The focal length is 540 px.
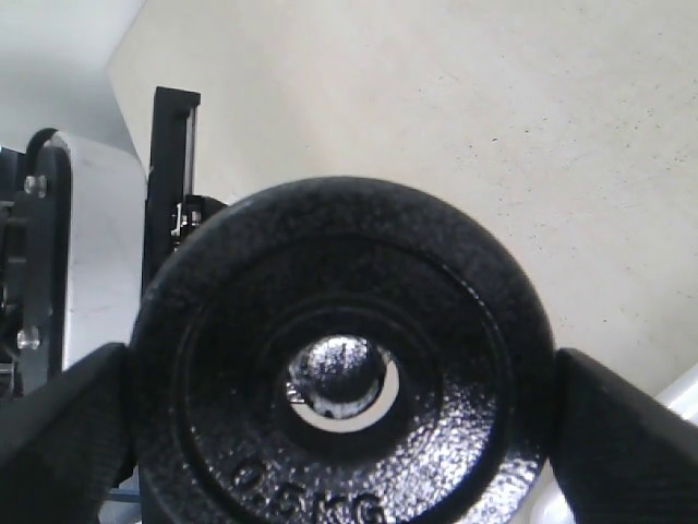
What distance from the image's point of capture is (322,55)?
0.513 metres

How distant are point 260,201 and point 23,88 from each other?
84.9cm

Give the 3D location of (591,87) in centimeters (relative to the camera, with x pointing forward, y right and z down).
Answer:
(34.2, 15.4, -9.5)

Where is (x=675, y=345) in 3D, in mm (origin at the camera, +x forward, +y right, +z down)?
(284, 171, 55)

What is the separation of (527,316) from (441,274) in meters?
0.017

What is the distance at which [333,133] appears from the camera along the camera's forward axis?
1.577 feet

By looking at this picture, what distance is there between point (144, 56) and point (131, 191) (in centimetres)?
62.2

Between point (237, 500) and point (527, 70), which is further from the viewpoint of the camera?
point (527, 70)

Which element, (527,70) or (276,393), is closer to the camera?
(276,393)

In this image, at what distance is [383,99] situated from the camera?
0.451 meters

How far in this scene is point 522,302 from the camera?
95 mm

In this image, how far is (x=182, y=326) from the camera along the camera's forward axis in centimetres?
9.2

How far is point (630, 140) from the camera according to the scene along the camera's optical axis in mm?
320

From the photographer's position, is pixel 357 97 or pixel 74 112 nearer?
pixel 357 97

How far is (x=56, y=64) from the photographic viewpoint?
77.5cm

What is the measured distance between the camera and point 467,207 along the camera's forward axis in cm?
38.0

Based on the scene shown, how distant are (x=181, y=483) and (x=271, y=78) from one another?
508mm

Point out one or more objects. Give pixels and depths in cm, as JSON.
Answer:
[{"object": "plate", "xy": [459, 360], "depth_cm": 9.4}]
